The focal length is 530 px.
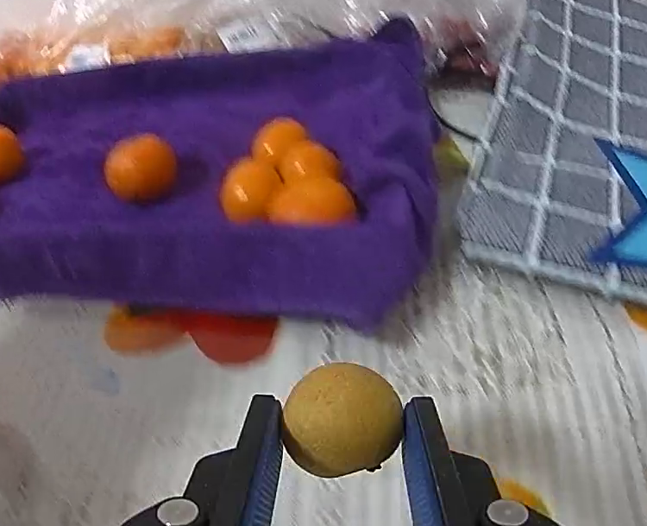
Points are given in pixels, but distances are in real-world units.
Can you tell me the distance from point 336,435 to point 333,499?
0.266 ft

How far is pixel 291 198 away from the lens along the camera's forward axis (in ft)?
0.792

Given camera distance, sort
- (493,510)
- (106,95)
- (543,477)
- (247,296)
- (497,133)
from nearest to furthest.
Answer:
(493,510)
(543,477)
(247,296)
(497,133)
(106,95)

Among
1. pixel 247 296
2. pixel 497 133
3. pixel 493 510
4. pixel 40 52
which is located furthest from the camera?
pixel 40 52

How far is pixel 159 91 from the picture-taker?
0.387 m

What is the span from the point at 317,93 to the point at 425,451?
0.315 metres

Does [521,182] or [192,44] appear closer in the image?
[521,182]

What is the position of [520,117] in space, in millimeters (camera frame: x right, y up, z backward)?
(116, 86, -291)

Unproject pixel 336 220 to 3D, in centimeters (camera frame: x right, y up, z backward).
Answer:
(0.6, 1.9, -23.5)

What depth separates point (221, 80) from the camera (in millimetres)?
382

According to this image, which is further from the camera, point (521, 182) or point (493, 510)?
point (521, 182)

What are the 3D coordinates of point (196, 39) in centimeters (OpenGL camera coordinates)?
(-10.9, 19.0, -41.5)

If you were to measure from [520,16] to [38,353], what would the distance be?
36.5 cm

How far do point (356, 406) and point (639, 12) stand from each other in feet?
1.342

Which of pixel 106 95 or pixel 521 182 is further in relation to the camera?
pixel 106 95

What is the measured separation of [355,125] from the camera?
12.53 inches

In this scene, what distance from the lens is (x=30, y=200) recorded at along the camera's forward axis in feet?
1.008

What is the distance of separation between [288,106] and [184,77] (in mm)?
90

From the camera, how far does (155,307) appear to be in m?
0.240

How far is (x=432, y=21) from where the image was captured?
1.182 feet

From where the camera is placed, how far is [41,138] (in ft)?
1.215

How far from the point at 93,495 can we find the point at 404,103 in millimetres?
263

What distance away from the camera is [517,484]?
0.171 metres
